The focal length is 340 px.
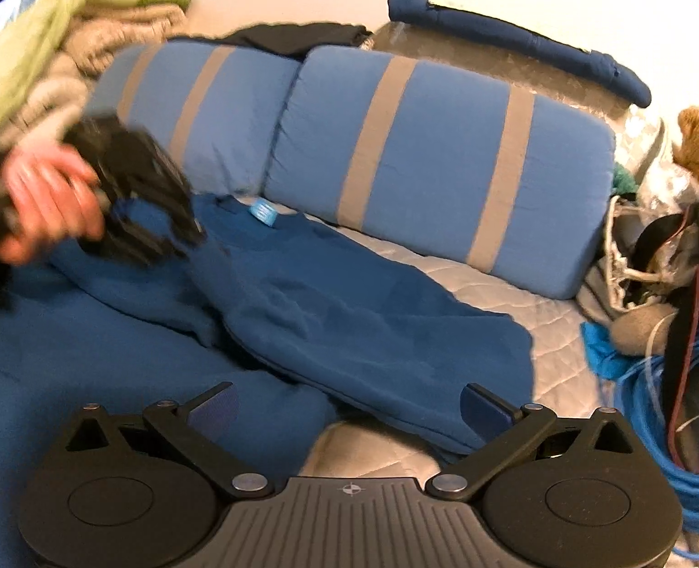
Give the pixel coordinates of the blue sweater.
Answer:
(336, 304)

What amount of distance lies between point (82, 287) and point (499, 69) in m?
0.740

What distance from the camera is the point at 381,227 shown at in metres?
0.538

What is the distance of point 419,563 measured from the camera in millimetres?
36

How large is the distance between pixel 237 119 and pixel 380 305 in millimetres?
462

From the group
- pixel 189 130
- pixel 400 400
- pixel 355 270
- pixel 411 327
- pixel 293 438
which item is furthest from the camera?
pixel 189 130

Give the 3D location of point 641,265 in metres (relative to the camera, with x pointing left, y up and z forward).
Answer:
(-0.437, 0.037, 0.376)

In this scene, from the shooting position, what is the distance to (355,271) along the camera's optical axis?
0.418 metres

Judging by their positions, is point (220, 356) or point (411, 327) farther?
point (411, 327)

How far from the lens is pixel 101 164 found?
21.0 cm

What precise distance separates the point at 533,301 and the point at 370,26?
78.2cm

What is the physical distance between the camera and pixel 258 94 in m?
0.565

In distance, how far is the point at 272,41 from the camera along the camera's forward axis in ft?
1.838

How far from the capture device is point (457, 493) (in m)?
0.052

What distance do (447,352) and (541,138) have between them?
38.9 centimetres

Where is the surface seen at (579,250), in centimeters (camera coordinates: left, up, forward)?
(-36.0, 5.9, 44.8)

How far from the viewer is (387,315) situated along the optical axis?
1.083ft

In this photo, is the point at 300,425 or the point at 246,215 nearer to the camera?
the point at 300,425

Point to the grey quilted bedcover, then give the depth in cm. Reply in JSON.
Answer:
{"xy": [513, 299], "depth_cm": 44.9}
